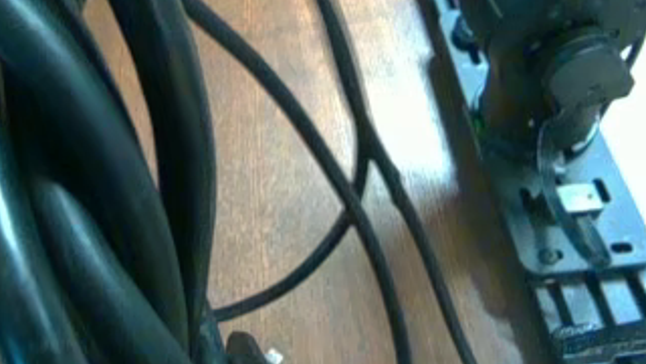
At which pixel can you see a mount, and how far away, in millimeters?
(556, 237), 393 millimeters

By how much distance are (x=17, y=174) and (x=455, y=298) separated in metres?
0.361

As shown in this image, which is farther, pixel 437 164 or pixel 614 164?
pixel 437 164

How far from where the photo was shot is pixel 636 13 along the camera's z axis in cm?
33.1

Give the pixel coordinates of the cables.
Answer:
(59, 156)

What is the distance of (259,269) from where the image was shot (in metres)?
0.417

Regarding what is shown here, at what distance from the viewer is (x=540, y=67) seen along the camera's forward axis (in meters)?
0.341

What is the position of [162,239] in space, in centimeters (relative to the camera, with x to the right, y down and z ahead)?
(-1.9, 0.7, 7.5)

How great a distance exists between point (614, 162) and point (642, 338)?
10.2 cm

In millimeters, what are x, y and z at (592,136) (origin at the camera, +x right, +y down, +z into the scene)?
(153, -27, 414)

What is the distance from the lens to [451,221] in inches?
16.89

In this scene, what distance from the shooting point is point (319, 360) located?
0.387 m

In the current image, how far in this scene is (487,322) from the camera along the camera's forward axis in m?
0.396

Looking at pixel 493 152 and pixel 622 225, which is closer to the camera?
pixel 622 225

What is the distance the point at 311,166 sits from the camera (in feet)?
1.488

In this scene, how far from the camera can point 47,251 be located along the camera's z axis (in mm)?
66

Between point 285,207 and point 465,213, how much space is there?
0.367ft

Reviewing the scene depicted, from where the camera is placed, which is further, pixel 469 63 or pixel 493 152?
pixel 469 63

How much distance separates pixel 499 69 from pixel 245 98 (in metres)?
0.199
